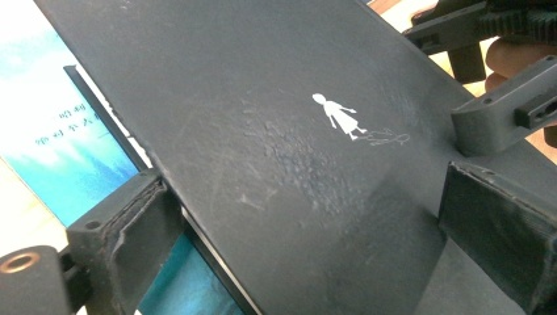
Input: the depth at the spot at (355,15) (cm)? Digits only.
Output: 15.1
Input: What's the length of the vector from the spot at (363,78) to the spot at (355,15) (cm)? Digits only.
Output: 5.4
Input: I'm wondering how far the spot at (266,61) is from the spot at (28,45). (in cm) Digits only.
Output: 11.6
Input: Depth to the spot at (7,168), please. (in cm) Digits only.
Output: 13.6
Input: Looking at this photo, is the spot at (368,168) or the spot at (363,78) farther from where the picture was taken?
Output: spot at (363,78)
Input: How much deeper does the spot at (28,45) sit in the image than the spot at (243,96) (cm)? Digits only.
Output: 3.5
